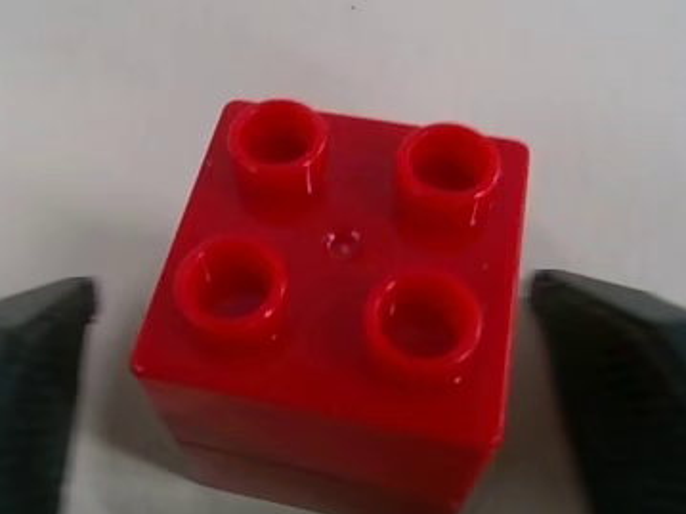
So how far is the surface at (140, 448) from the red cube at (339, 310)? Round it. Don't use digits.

Five centimetres.

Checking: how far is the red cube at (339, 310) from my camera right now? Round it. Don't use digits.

Eight centimetres.

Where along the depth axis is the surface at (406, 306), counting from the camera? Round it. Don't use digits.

Seven centimetres.

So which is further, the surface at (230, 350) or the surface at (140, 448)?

The surface at (140, 448).

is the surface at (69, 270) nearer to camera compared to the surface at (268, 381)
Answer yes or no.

No.

